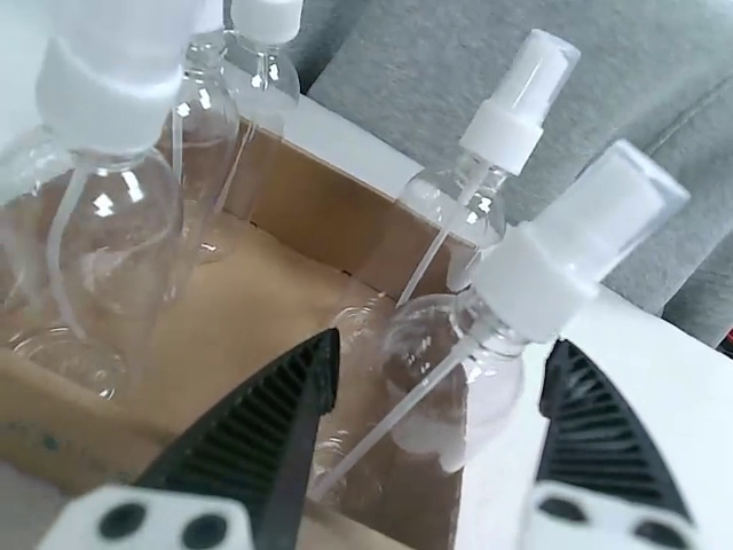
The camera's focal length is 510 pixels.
lens-to-spot at (655, 386) distance (cm): 35
the spot at (212, 479) range from camera (cm): 9
the spot at (596, 193)–the spot at (646, 529) distance (cm): 6
